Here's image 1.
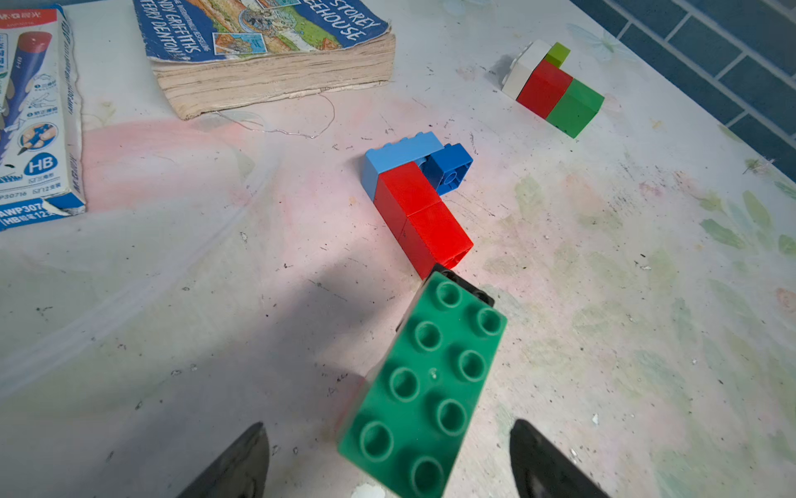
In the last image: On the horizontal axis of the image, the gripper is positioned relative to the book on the right.
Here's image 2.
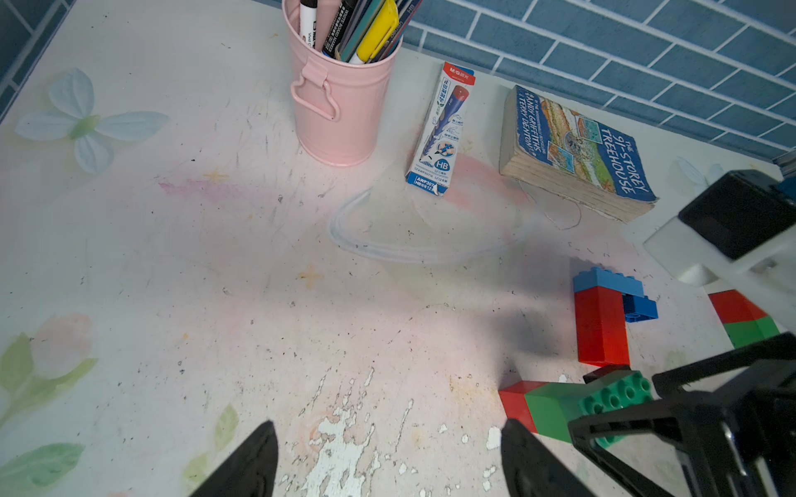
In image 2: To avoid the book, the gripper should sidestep left.
